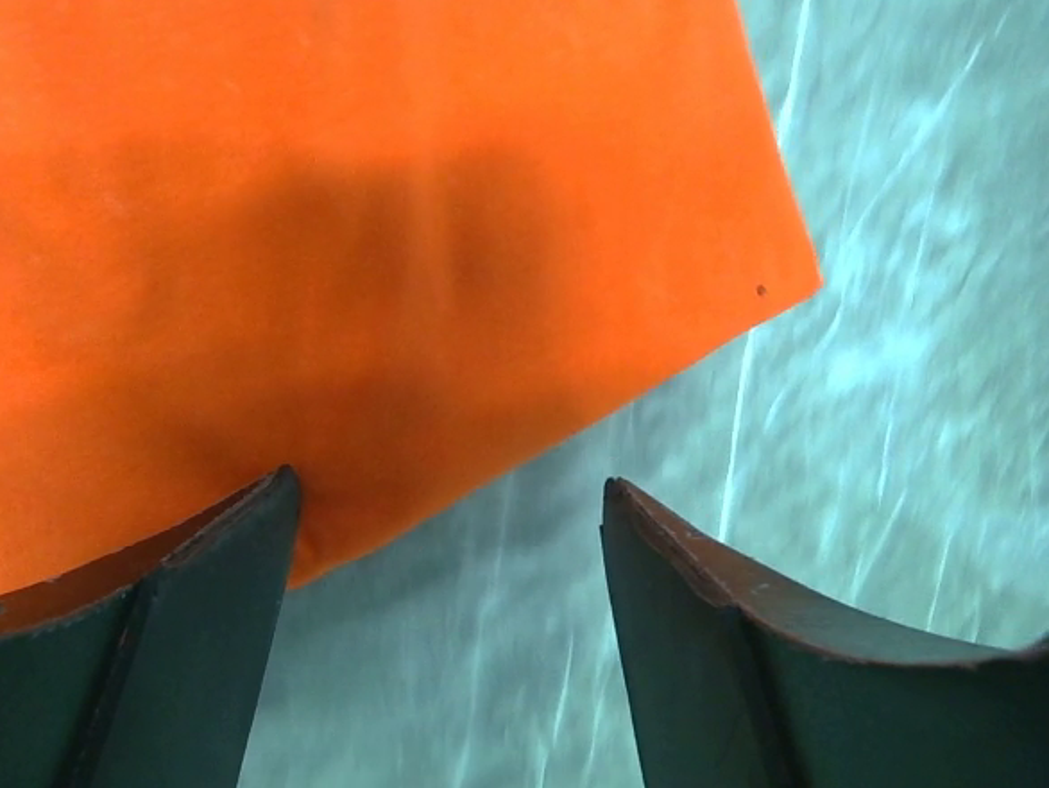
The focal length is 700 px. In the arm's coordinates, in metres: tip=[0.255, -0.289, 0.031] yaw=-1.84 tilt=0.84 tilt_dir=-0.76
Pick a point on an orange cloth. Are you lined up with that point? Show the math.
Orange cloth: at (371, 231)
Where the gripper would land if lowered straight down: (428, 480)
Error right in the picture ≈ -0.012 m
Error up in the picture ≈ 0.054 m
Picture right, in the arm's axes = (cos(yaw), sin(yaw)) = (cos(-1.84), sin(-1.84)) = (-0.266, -0.964)
Picture up, in the arm's axes = (-sin(yaw), cos(yaw)) = (0.964, -0.266)
Move = error right × picture right + error up × picture up = -0.012 × (-0.266, -0.964) + 0.054 × (0.964, -0.266) = (0.055, -0.003) m
Target = tip + move = (0.255, -0.289) + (0.055, -0.003) = (0.310, -0.292) m
Length of the move = √(0.055² + (-0.003)²) = 0.055 m
Lined up (within 0.02 m)? 0.055 ≥ 0.02, so no
